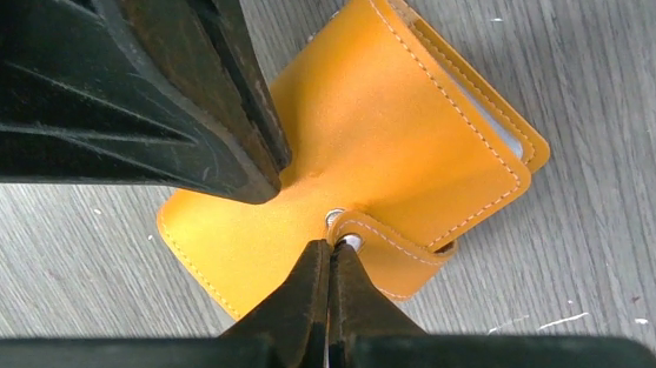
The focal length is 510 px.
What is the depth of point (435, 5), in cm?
14.9
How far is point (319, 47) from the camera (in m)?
0.14
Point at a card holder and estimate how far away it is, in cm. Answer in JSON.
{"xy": [418, 153], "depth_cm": 13.6}
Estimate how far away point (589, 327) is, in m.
0.18
